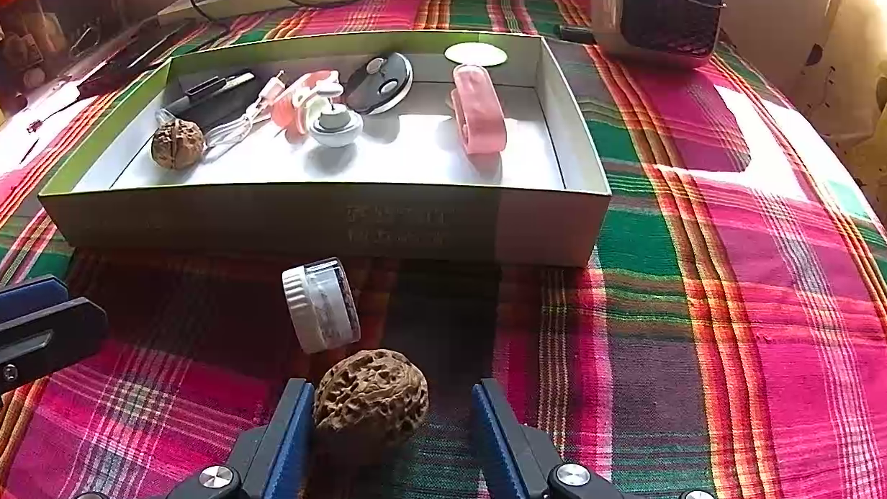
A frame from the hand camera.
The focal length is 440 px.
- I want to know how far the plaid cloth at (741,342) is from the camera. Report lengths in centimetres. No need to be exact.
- 13 centimetres
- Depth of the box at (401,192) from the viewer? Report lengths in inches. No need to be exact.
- 5 inches
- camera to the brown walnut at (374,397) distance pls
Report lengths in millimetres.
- 108 millimetres
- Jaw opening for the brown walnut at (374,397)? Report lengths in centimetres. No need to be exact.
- 3 centimetres
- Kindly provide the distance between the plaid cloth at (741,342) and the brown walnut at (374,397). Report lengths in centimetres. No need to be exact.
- 14 centimetres
